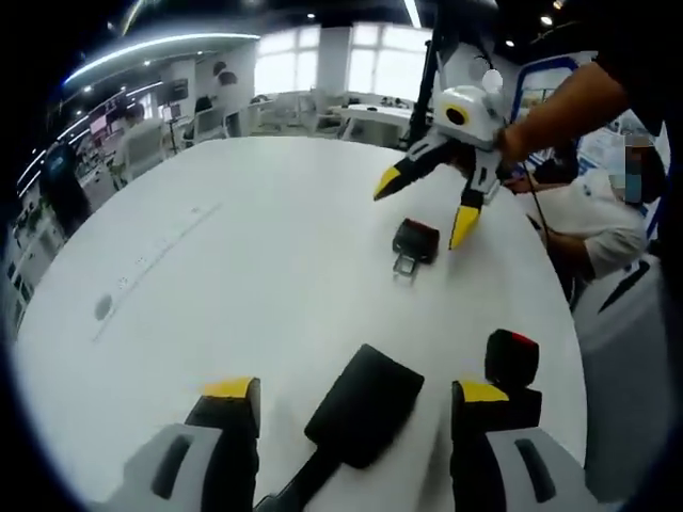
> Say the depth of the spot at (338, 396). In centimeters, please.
Around 11.7 cm
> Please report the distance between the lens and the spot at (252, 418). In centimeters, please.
Around 7.5 cm
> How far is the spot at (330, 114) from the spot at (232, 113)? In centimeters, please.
Around 125.1 cm
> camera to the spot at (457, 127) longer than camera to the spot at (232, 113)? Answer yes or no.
No
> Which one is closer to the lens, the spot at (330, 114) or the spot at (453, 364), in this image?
The spot at (453, 364)
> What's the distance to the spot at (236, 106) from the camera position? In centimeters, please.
Around 194.2 cm
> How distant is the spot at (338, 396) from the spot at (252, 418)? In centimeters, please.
Around 5.6 cm
